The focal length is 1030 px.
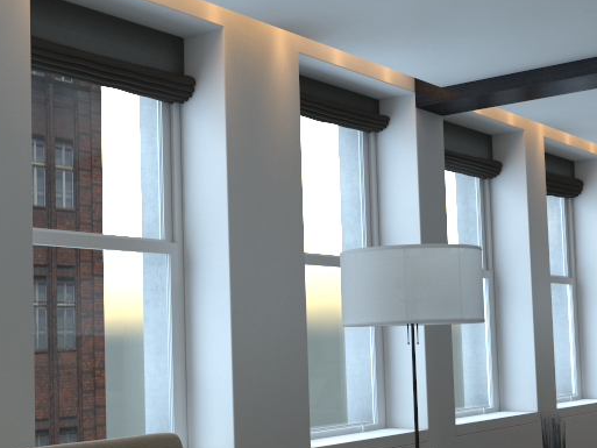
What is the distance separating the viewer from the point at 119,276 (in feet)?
17.3

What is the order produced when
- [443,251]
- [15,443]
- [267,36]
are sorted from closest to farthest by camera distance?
1. [15,443]
2. [443,251]
3. [267,36]

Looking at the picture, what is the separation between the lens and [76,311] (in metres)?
4.99

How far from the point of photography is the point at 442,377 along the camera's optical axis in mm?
7283

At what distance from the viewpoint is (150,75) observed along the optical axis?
17.8 feet

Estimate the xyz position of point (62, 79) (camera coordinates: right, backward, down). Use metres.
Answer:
(-1.18, -5.12, -0.72)

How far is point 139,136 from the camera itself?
5.53 meters

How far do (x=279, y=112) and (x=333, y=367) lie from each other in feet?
5.93

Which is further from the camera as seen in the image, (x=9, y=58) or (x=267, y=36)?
(x=267, y=36)

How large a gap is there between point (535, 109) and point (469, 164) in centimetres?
68

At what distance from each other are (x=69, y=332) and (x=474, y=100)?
3.49 m

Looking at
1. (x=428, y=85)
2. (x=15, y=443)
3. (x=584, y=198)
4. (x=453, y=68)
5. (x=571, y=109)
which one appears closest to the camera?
(x=15, y=443)

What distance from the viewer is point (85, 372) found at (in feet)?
16.4

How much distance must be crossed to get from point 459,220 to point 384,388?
6.08 ft

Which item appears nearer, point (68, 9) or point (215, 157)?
point (68, 9)

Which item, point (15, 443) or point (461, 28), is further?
point (461, 28)

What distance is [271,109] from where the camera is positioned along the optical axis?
19.4 feet

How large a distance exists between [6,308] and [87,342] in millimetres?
854

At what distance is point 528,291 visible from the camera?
28.4ft

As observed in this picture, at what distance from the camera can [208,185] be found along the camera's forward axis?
18.4ft

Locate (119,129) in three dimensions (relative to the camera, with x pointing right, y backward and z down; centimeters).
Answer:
(-95, -542, -50)

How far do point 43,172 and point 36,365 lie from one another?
37.1 inches

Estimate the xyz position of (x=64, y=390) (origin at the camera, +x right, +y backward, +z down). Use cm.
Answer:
(-113, -488, 80)
